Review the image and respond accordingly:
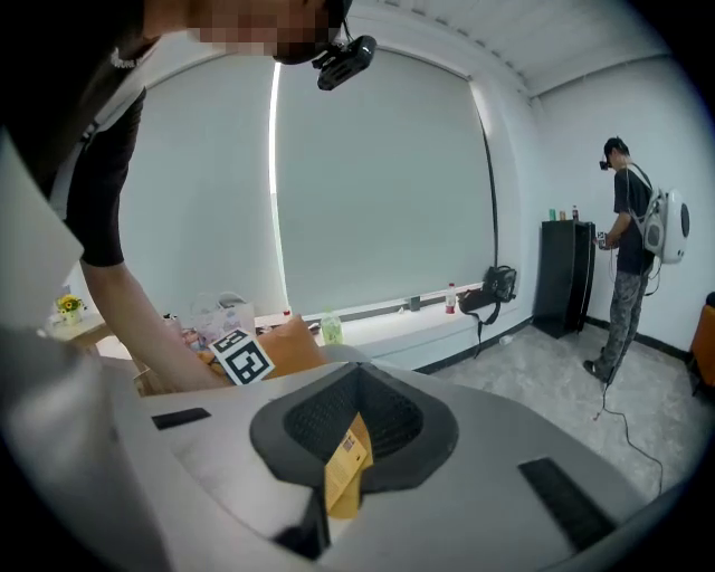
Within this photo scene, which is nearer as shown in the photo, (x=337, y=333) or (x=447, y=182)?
(x=337, y=333)

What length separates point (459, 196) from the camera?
1.05m

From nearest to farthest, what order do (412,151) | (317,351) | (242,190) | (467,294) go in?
(317,351) < (242,190) < (412,151) < (467,294)

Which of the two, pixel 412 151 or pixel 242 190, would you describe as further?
pixel 412 151

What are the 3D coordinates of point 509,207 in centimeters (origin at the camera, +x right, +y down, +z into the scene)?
(127.7, -62.9, 108.6)

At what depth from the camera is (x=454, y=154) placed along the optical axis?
3.159 feet

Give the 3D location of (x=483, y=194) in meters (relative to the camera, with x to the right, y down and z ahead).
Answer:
(0.996, -0.696, 1.098)

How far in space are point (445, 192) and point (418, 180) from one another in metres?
0.23

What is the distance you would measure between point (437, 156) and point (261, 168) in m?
1.11

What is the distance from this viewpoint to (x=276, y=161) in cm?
74.0

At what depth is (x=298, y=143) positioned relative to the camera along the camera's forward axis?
0.74 m

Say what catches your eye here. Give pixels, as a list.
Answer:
- book (349,460)

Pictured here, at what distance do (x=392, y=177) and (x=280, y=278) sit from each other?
90.5 centimetres

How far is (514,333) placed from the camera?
1211mm

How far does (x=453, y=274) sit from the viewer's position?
1175mm

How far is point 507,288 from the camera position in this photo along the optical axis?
3.472ft

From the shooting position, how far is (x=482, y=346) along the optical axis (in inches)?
44.32

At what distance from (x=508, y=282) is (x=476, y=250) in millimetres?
359
